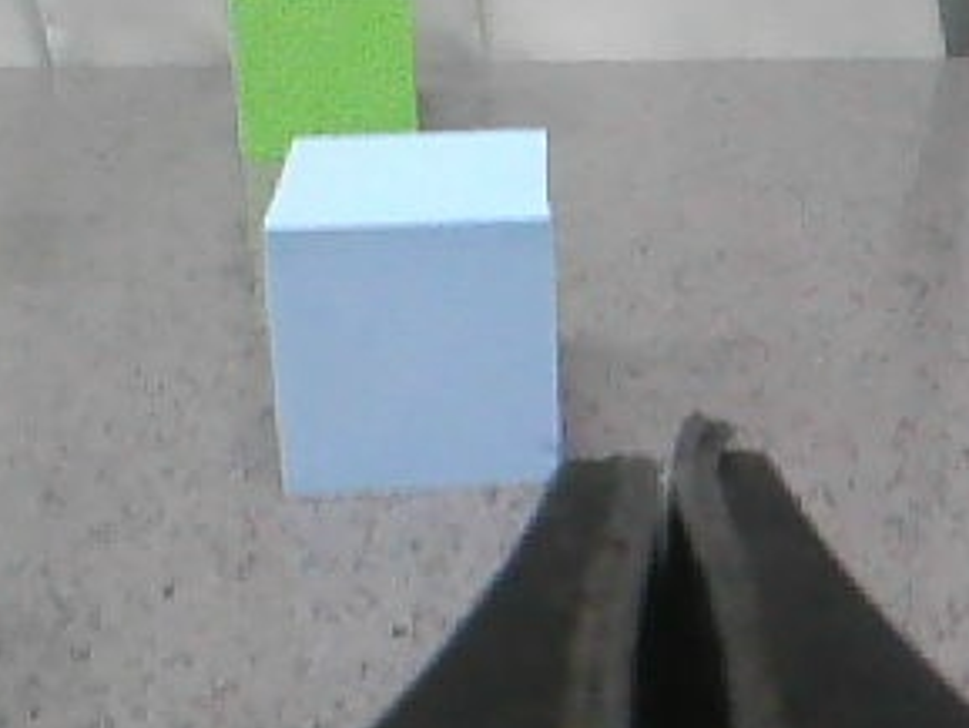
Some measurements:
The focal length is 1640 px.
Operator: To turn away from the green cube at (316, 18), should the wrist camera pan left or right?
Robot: Right
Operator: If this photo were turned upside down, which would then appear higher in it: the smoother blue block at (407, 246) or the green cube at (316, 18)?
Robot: The smoother blue block
